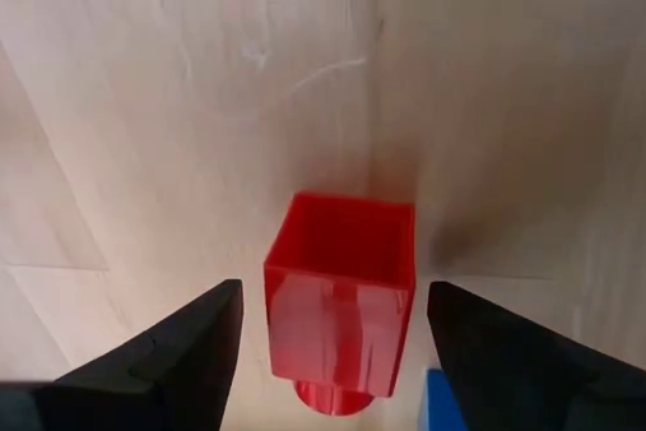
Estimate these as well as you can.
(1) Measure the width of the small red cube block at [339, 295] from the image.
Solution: 3.0 centimetres
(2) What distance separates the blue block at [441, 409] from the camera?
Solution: 12.5 centimetres
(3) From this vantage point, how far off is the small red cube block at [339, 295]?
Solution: 8.3 centimetres
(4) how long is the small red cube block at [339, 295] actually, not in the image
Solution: 5.5 centimetres
